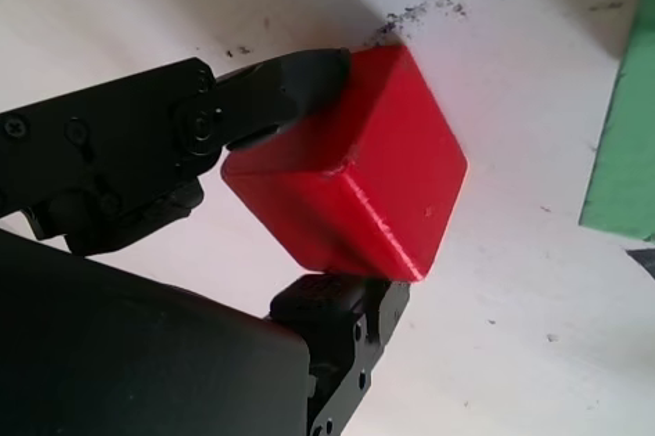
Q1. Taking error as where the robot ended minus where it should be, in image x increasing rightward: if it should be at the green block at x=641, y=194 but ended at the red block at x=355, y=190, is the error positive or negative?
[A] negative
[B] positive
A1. A

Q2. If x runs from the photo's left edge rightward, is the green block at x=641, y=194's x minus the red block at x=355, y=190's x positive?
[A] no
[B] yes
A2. B

